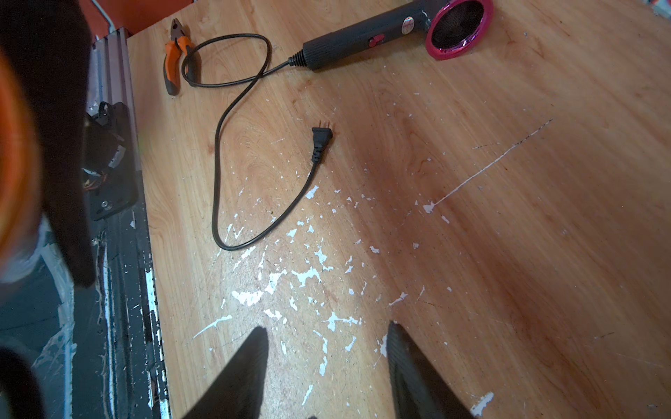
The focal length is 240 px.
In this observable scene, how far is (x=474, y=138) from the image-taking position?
283 millimetres

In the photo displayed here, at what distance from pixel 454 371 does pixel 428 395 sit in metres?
0.206

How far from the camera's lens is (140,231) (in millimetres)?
333

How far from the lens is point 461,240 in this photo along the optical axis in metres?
0.251

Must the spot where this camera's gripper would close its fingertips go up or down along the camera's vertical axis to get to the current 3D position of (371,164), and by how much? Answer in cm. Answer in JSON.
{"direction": "up", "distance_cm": 9.7}

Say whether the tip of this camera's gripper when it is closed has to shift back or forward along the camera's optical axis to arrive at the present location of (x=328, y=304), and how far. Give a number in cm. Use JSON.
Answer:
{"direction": "forward", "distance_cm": 16.1}

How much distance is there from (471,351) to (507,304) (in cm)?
5.5

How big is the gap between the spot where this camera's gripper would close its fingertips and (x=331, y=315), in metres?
0.169

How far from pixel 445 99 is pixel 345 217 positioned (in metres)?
0.196

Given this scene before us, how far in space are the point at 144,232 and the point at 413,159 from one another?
37.8 cm

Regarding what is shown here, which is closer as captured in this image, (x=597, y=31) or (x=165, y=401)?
(x=165, y=401)

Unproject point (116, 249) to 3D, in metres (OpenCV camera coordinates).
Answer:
(-0.298, 0.060, 0.330)

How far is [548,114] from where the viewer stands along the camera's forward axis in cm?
27.6

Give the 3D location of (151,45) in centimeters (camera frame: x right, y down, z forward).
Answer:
(-35.1, -29.4, 46.5)

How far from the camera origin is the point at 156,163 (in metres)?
0.366

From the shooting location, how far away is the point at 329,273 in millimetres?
266

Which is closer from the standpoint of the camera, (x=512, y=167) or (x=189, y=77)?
(x=512, y=167)

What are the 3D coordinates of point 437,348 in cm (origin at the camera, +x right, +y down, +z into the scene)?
(10.5, 13.0, 22.6)

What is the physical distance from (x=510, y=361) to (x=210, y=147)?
1.406 feet

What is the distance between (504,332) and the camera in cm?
22.0

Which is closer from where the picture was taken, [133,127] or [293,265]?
[293,265]

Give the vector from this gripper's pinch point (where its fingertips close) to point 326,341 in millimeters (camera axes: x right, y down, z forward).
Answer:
(-2, 83, 150)

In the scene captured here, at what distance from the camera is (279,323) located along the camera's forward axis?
0.853 ft

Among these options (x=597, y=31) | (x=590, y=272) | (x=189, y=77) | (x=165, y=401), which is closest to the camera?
(x=590, y=272)

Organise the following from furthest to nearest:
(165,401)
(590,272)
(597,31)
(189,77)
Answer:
(189,77) → (597,31) → (165,401) → (590,272)

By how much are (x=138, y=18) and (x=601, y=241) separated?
2.745ft

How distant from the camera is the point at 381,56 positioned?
1.146 feet
